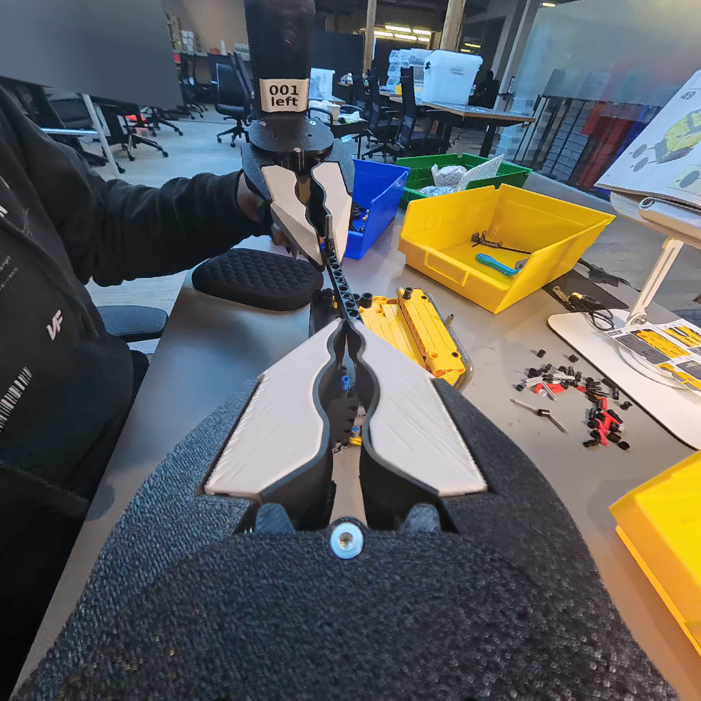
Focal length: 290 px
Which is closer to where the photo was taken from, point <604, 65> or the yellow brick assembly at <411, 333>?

the yellow brick assembly at <411, 333>

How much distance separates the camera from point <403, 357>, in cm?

~10.6cm

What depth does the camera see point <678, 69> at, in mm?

~3013mm

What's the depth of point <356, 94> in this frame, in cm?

~467.7cm

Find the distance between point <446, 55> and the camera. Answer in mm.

~3218mm

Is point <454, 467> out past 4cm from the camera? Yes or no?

yes

